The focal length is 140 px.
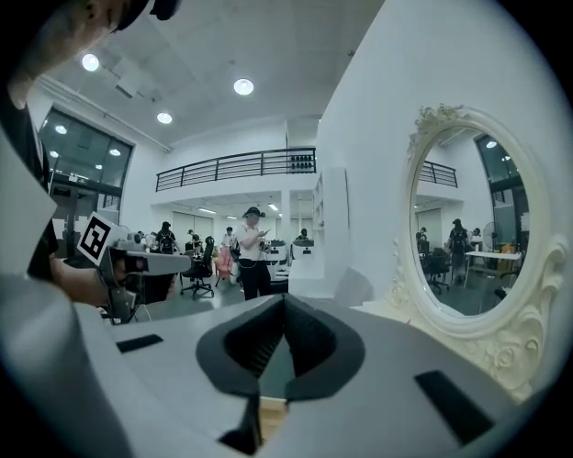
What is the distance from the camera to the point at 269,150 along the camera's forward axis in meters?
3.92

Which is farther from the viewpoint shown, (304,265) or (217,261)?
(217,261)

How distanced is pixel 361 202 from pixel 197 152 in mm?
5639

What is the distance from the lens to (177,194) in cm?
402.2

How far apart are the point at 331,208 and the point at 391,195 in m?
0.72

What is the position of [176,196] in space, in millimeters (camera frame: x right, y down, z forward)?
(-3827, -1126, 4017)

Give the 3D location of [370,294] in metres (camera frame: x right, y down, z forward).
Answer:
(0.549, 0.425, 0.777)

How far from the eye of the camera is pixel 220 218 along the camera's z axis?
20.513 feet

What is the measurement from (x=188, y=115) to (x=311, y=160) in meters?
4.40

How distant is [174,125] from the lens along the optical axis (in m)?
3.41

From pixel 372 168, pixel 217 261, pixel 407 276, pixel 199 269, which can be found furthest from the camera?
pixel 217 261

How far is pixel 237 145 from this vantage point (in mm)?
4046

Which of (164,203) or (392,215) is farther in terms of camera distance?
(164,203)

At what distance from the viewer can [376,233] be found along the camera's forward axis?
2.590ft

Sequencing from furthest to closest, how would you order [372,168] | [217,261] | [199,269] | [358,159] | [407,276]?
[217,261]
[199,269]
[358,159]
[372,168]
[407,276]

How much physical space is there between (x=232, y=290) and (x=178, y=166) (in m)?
5.04

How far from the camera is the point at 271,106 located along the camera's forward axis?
3442 mm

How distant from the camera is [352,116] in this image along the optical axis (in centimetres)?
97.5

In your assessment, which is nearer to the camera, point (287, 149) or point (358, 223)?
point (358, 223)

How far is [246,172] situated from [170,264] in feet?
13.77

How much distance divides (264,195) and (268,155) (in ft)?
3.94

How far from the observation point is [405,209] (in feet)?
1.58

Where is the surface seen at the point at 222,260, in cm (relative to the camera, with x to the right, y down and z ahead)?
(-153.4, 75.4, 311.2)
